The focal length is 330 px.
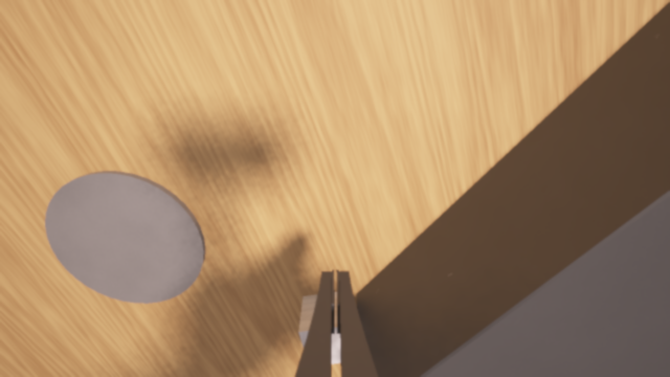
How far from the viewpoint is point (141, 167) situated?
183 millimetres

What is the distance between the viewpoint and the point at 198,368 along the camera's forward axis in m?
0.247

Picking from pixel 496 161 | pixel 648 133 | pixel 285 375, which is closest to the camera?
pixel 648 133

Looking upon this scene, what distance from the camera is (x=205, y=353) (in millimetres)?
241

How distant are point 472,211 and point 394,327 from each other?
7.2 cm

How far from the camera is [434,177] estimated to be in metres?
0.186

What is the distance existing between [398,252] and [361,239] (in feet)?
0.083

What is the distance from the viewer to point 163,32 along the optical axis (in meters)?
0.156

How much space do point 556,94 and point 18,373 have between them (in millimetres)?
406

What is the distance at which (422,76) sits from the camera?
164 millimetres

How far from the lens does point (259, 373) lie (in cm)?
25.0

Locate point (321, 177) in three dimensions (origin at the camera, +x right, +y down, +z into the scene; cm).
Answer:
(-0.7, -0.6, 18.6)

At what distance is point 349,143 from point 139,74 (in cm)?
11.0

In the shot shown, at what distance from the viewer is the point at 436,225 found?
0.629 ft

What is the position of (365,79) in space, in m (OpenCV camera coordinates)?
(0.015, -0.054, 0.164)

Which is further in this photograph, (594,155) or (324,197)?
(324,197)

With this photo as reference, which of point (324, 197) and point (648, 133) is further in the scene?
point (324, 197)
